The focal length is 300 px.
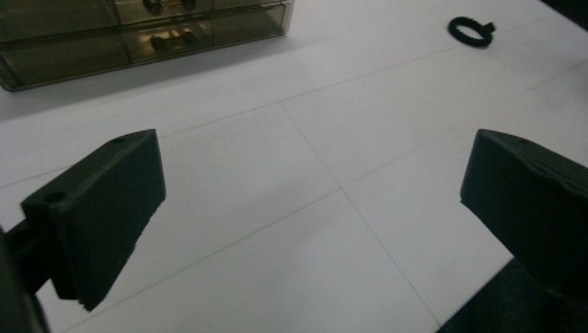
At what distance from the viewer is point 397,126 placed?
0.27 m

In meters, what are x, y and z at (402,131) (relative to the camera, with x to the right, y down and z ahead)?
(0.098, -0.032, 0.271)

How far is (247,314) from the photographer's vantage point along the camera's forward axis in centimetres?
16.7

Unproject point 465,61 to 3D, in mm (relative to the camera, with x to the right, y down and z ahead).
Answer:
(203, -125, 355)

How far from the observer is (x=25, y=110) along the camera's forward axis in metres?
0.20

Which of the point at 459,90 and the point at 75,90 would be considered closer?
the point at 75,90

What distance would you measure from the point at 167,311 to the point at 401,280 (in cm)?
14.4

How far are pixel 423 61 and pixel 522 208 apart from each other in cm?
30.8

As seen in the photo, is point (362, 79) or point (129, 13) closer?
point (129, 13)

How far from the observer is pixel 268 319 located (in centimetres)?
16.8

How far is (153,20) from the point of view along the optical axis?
0.730 ft

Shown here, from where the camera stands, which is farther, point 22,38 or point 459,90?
point 459,90

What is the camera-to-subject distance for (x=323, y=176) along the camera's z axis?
0.745 feet

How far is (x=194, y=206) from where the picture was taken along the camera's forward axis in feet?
0.64

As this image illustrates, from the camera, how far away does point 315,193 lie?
218mm

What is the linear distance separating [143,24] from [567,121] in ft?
1.44

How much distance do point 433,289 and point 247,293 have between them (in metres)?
0.12
